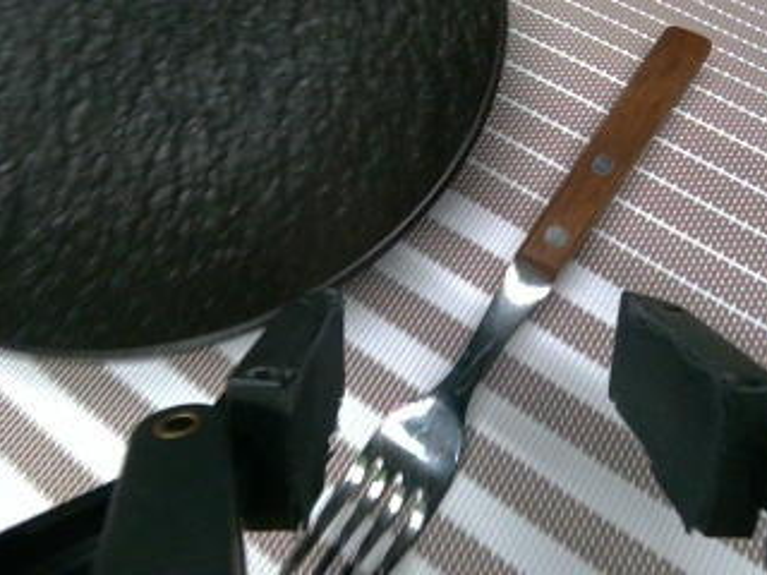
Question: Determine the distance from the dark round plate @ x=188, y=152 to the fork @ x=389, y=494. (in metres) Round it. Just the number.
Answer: 0.12

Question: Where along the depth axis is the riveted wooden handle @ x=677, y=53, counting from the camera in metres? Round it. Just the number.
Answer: 0.16

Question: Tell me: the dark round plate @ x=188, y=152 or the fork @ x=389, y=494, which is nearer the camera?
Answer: fork

